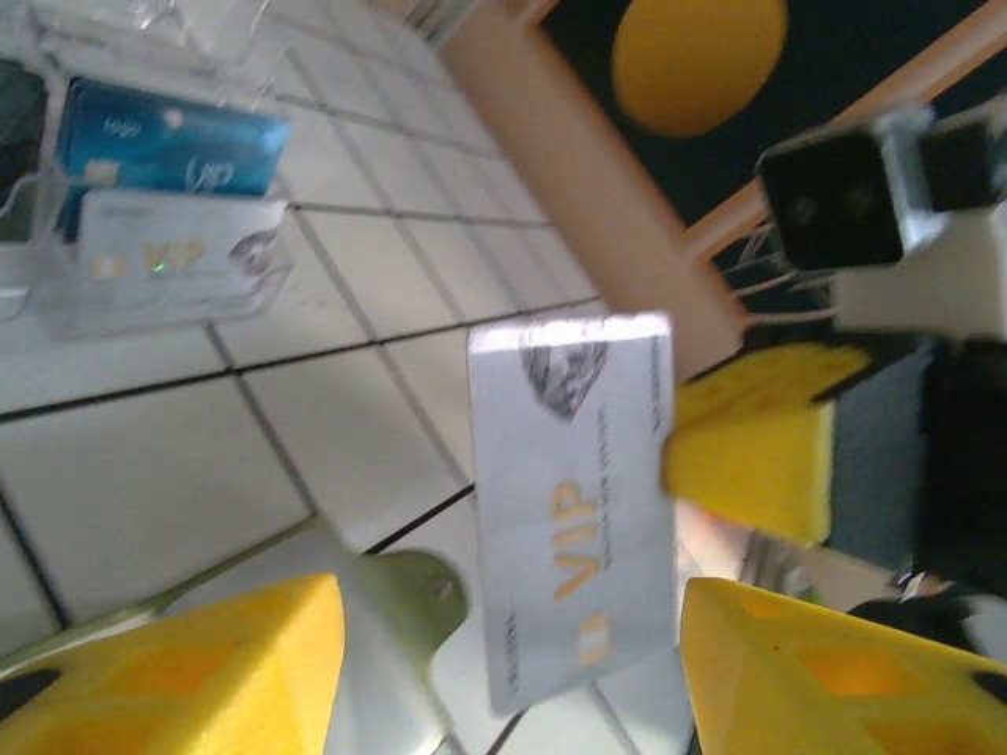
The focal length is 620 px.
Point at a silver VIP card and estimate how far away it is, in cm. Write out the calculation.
Location: (575, 504)
Opposite edges: (568, 319), (587, 680)
Span in pixels = sqrt((587 - 568)^2 + (680 - 319)^2) = 361 px
Physical span ≈ 8.6 cm
Depth = focal length * physical span / span in pixels = 620 * 8.6 / 361 = 14.8 cm
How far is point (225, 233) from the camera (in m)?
0.260
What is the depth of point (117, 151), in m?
0.214
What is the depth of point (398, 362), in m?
0.368
